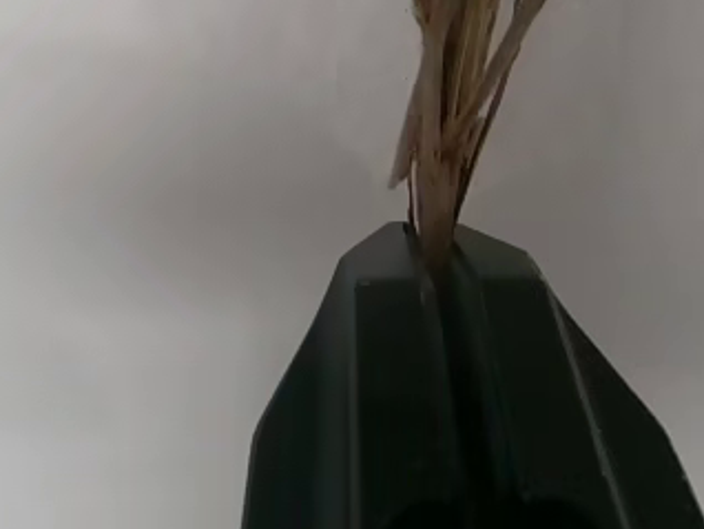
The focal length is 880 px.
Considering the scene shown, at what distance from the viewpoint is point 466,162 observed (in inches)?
3.90

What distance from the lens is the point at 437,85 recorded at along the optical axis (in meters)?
0.095

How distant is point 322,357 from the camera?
7.5 centimetres

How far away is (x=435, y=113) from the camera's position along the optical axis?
0.095m

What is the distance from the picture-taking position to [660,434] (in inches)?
2.77

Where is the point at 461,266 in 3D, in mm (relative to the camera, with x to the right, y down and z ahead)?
(10, 0, 84)

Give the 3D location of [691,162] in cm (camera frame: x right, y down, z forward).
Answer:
(5.0, -1.5, 12.9)

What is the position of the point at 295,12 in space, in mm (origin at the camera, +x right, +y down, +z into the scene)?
(-8, -37, 124)

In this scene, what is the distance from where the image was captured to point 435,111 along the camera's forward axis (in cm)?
9.5

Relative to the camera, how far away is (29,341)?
0.126 meters

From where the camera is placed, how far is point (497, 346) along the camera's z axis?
0.241 ft

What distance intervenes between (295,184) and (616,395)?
0.212 feet

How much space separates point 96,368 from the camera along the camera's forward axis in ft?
0.410
